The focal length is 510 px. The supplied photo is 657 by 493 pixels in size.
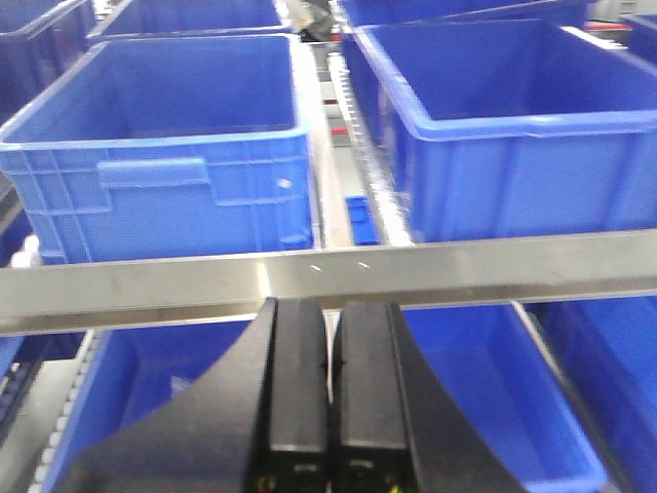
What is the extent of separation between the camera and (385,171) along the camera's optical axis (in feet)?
2.570

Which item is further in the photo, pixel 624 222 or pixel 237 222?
pixel 624 222

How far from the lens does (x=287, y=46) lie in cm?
82.8

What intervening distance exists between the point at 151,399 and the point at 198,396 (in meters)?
1.105

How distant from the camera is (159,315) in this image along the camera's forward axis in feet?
1.958

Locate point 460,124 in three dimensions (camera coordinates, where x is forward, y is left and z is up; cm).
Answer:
(50.8, -14.4, 9.8)

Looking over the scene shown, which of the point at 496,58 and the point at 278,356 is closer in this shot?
the point at 278,356

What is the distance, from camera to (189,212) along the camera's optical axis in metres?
0.540

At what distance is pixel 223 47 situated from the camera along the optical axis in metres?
0.827

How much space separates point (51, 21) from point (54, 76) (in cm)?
11.8

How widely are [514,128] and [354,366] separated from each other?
473 millimetres

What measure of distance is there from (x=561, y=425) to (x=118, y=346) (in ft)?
2.790

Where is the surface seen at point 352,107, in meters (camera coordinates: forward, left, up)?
(1.027, -0.073, 0.235)

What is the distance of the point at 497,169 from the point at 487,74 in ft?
1.576

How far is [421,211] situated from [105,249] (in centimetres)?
36.0

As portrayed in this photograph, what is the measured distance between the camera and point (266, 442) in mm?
77

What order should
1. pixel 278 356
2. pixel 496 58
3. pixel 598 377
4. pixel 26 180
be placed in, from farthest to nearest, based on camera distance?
pixel 598 377, pixel 496 58, pixel 26 180, pixel 278 356

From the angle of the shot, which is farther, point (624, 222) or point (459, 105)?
point (459, 105)

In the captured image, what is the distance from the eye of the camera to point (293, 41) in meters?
0.804

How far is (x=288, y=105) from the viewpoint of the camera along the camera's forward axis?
0.879 m

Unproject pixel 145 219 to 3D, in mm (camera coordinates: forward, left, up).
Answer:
(543, 183, 4)

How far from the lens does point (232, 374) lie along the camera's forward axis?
8.8 centimetres

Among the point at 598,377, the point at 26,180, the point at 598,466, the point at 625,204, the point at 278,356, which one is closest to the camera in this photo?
the point at 278,356
